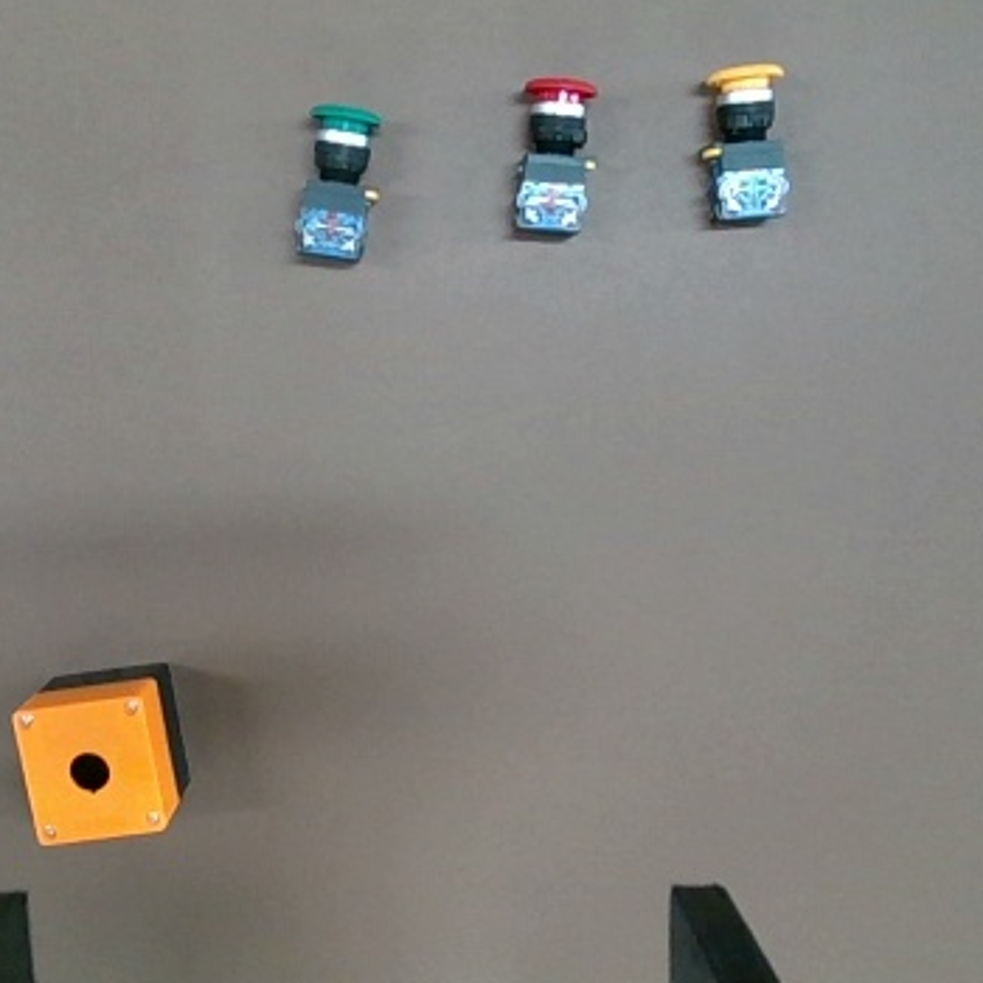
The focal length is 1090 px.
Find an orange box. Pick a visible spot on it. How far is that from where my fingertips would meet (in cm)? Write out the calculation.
Where the fingertips would meet: at (350, 908), depth ≈ 16.4 cm
Orange box: at (99, 745), depth ≈ 58.1 cm
Ahead = object depth - fingertip depth = 58.1 - 16.4 = 41.7 cm
Right of the fingertips ≈ -16.2 cm
Down from the fingertips ≈ 6.5 cm
Distance = √(ahead² + right² + down²) = √(41.7² + (-16.2)² + 6.5²) = 45.2 cm
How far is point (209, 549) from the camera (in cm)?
62.8
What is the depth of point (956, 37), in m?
0.576
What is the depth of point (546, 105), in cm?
56.0
